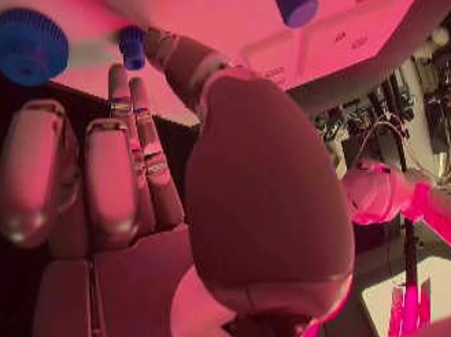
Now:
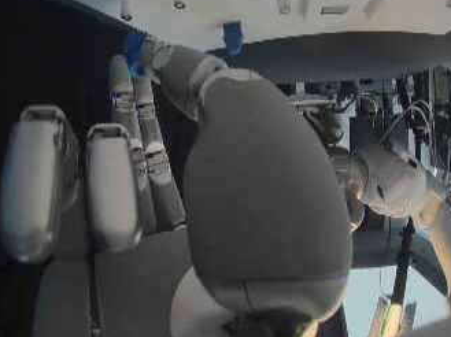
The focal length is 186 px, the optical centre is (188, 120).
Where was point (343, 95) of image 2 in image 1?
[332, 123]
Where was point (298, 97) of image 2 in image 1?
hidden
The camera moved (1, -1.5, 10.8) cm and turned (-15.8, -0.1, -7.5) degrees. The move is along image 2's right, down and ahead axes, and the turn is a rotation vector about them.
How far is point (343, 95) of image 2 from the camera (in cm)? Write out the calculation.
In image 1: (332, 123)
Lens distortion: too large to triangulate
Estimated depth ≈ 110.6 cm
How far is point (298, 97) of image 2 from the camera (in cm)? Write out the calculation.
In image 1: hidden, so can't triangulate
Estimated depth ≈ 136.9 cm
